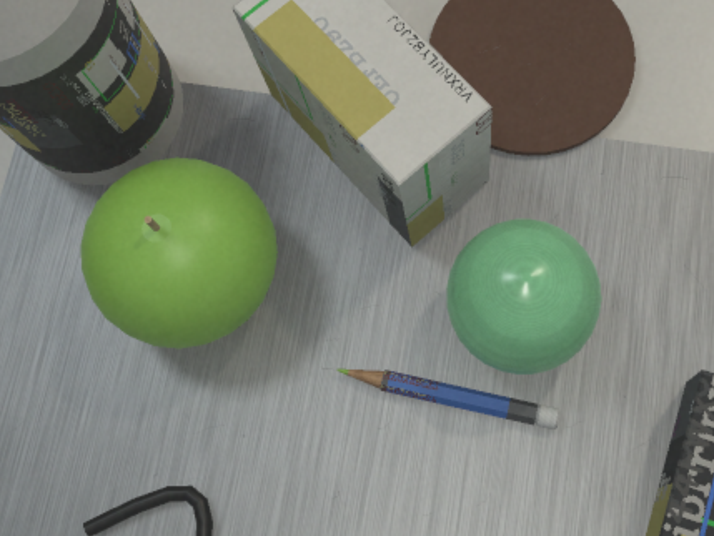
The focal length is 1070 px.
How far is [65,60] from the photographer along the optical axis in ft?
1.165

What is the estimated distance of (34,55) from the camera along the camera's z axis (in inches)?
13.51

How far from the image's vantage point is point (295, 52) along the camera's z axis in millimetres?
370

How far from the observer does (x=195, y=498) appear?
1.342 ft

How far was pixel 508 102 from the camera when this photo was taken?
1.432 feet

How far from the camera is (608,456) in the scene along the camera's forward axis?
0.402 metres

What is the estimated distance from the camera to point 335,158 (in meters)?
0.430

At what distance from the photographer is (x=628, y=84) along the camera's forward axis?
0.433 metres

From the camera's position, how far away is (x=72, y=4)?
340 millimetres
